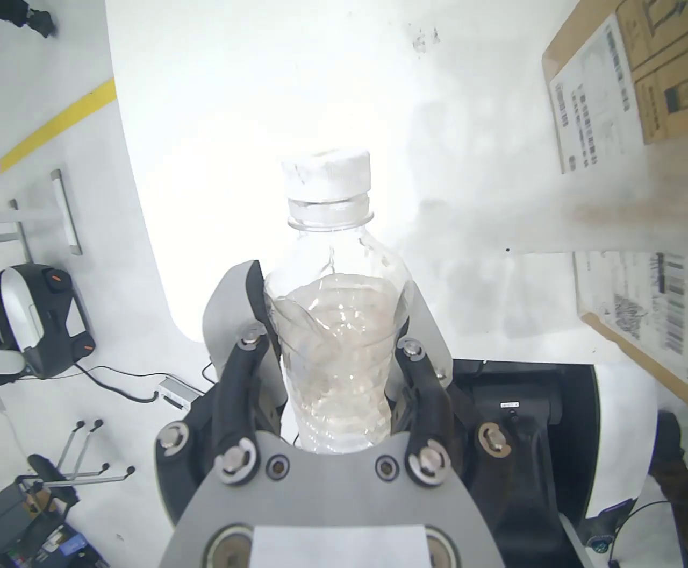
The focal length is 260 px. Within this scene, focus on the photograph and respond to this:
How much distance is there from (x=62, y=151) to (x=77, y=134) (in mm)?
197

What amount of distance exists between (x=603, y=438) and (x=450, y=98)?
2.463 feet

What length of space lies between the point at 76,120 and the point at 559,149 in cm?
199.0

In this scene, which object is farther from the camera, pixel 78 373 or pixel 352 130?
pixel 78 373

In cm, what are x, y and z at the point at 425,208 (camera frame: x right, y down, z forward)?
(9.2, -7.8, 25.7)

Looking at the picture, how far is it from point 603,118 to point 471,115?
10.8cm

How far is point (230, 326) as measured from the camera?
0.328ft

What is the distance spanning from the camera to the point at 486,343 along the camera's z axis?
0.273 metres

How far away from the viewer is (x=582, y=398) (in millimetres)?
521

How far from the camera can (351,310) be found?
0.307 ft

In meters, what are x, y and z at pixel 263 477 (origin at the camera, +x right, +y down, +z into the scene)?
(-0.016, 0.043, 0.056)

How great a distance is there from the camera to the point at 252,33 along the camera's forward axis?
0.259m

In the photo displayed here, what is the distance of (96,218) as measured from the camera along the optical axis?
52.21 inches

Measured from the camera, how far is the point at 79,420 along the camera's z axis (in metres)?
1.951

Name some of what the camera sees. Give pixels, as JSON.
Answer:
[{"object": "clear water bottle", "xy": [328, 344]}]

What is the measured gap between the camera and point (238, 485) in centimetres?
5.5

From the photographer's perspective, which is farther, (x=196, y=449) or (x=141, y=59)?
(x=141, y=59)

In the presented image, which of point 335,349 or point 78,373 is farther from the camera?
point 78,373
